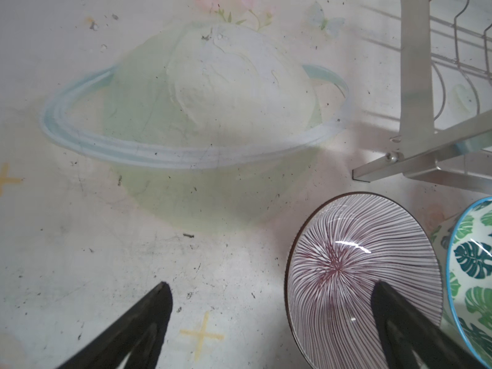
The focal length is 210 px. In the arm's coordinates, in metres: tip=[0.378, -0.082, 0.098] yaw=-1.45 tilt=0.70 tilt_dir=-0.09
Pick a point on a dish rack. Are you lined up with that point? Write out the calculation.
Dish rack: at (435, 155)
Going straight down, the gripper lands at: (253, 264)
Error right in the picture ≈ 0.107 m
Error up in the picture ≈ 0.071 m
Picture right, in the arm's axes = (cos(yaw), sin(yaw)) = (cos(-1.45), sin(-1.45)) = (0.121, -0.993)
Picture up, in the arm's axes = (-sin(yaw), cos(yaw)) = (0.993, 0.121)
Move = error right * picture right + error up * picture up = 0.107 * (0.121, -0.993) + 0.071 * (0.993, 0.121) = (0.083, -0.098) m
New position = tip + move = (0.378, -0.082) + (0.083, -0.098) = (0.461, -0.180) m
Distance to move = sqrt(0.083^2 + (-0.098)^2) = 0.128 m
Lined up (within 0.02 m)? 0.128 >= 0.02, so no
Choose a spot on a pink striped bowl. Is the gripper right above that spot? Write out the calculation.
Pink striped bowl: at (361, 242)
Going straight down, the gripper lands at: (253, 264)
Error right in the picture ≈ 0.091 m
Error up in the picture ≈ 0.016 m
Picture right, in the arm's axes = (cos(yaw), sin(yaw)) = (cos(-1.45), sin(-1.45)) = (0.121, -0.993)
Picture up, in the arm's axes = (-sin(yaw), cos(yaw)) = (0.993, 0.121)
Move = error right * picture right + error up * picture up = 0.091 * (0.121, -0.993) + 0.016 * (0.993, 0.121) = (0.027, -0.088) m
New position = tip + move = (0.378, -0.082) + (0.027, -0.088) = (0.405, -0.170) m
Distance to move = sqrt(0.027^2 + (-0.088)^2) = 0.092 m
Lined up (within 0.02 m)? 0.092 >= 0.02, so no
